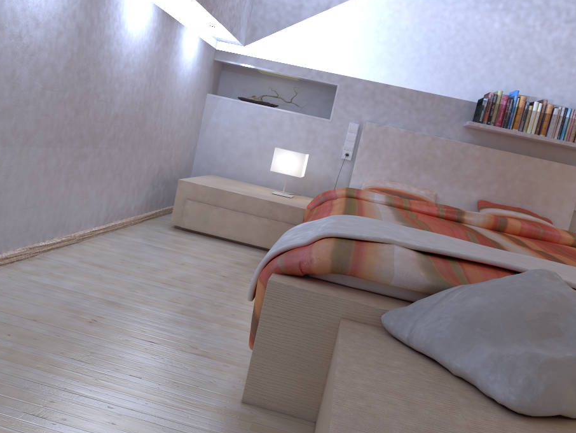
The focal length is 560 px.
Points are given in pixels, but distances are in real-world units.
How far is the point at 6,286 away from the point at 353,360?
1.42 metres

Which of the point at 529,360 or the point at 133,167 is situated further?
the point at 133,167

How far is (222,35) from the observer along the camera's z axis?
4165 millimetres

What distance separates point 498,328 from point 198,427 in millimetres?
756

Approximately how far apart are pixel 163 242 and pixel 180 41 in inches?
53.1

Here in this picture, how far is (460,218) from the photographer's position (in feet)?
10.8

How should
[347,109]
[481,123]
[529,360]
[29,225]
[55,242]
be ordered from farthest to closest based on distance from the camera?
[347,109], [481,123], [55,242], [29,225], [529,360]

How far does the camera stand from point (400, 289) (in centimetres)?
161

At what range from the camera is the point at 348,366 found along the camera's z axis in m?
1.18

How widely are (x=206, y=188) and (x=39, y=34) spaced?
65.5 inches

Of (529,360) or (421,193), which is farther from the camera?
(421,193)

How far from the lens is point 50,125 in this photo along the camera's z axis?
2.37 meters

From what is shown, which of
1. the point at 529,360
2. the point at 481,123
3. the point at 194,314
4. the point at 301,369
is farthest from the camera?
the point at 481,123

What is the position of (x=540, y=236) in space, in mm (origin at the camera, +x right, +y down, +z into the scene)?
(1449, 115, 3263)

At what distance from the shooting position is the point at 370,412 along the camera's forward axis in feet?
3.25

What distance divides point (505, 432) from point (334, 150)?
3550 mm

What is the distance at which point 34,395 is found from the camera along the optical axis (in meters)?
1.37

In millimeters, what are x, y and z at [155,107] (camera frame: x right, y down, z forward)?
(-829, -678, 3502)

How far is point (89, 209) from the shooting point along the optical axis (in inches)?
115

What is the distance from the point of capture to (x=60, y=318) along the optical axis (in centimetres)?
185

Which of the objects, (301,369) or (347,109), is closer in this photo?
(301,369)

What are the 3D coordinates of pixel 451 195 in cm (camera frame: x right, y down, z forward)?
(124, -16, 430)

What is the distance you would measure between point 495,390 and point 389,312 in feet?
1.22
